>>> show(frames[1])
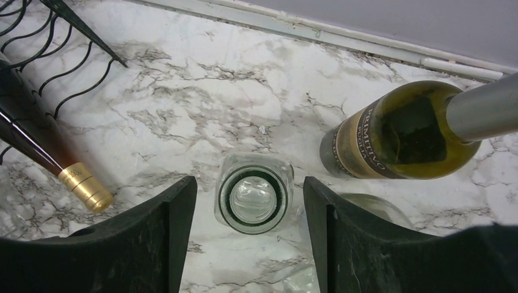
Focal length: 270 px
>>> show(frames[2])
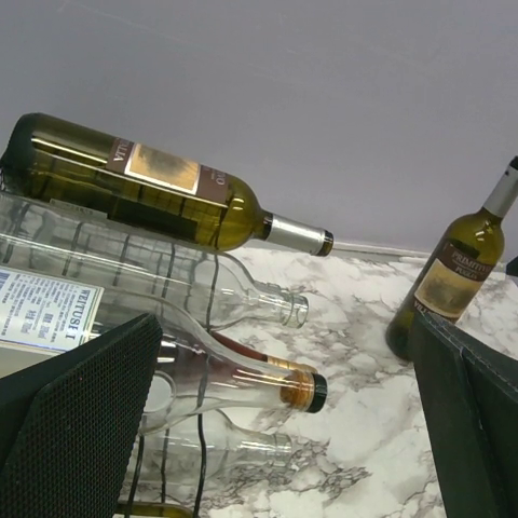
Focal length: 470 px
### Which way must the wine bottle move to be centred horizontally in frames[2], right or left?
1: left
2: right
2: right

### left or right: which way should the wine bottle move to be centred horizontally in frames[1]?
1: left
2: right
2: right

